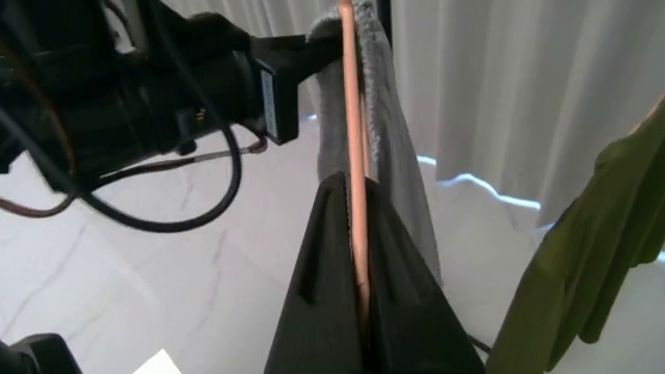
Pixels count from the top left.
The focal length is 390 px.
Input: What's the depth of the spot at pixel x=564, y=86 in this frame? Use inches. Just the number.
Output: 44.5
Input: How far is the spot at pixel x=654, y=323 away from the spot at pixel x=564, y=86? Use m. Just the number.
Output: 0.720
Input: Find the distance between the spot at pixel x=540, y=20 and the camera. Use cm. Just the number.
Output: 105.4
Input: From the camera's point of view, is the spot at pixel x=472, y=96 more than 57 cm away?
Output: Yes
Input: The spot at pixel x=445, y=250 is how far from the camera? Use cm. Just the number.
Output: 137.4
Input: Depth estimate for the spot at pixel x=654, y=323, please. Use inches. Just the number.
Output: 43.6
